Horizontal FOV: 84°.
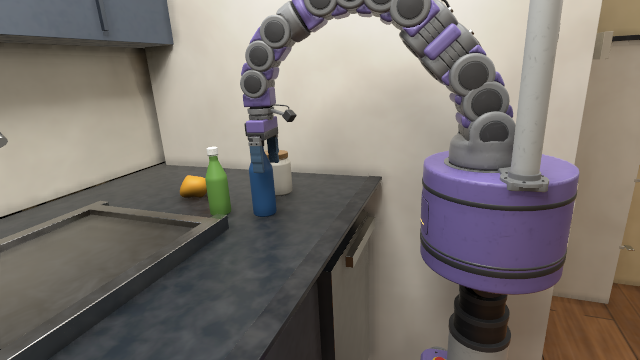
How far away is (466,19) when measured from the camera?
1093 mm

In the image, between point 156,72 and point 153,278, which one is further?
point 156,72

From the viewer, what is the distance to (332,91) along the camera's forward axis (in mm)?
1307

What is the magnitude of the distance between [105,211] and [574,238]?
2.21 meters

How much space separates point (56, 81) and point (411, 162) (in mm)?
1283

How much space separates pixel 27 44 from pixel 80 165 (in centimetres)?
43.1

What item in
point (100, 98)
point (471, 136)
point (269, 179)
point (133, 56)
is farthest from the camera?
point (133, 56)

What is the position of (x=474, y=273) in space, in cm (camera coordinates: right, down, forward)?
(34.9, 21.1, 80.7)

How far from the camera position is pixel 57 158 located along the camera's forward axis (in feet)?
4.16

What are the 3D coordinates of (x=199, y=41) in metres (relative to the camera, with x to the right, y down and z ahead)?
(-0.485, -0.558, 1.437)

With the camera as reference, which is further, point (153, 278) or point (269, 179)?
point (269, 179)

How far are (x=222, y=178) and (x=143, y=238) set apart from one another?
0.26m

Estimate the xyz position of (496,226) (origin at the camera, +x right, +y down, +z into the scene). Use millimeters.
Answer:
(374, 99, 757)

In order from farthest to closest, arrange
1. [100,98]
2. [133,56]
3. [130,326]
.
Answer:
[133,56], [100,98], [130,326]

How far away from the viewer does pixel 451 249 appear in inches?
32.78

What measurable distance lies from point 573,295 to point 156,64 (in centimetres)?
249.1

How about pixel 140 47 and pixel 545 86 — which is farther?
pixel 140 47

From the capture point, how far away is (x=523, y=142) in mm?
701

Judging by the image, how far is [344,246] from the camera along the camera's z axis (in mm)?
1138

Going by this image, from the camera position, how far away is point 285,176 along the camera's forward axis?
1.18 m

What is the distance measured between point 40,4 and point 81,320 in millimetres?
927

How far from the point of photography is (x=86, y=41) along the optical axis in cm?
119.5

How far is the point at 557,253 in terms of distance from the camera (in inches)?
31.00
